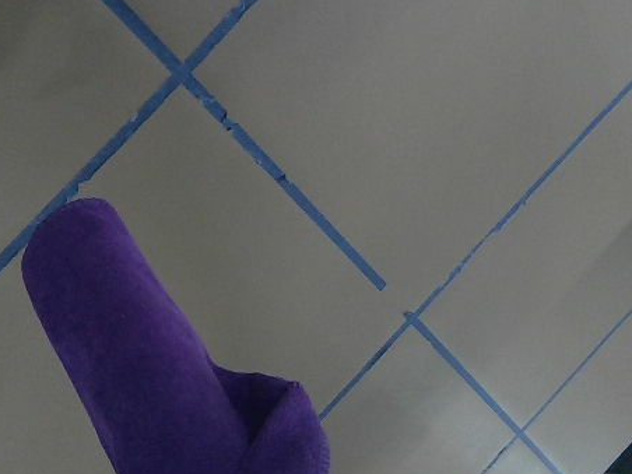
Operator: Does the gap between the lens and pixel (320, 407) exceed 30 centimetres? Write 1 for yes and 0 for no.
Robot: 1
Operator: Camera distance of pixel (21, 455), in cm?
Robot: 51.1 centimetres.
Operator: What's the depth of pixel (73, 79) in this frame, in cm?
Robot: 40.1 centimetres.
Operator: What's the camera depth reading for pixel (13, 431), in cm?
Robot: 49.5 centimetres.
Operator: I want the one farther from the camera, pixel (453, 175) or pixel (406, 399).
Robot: Pixel (406, 399).
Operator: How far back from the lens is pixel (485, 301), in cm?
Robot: 78.6 centimetres.
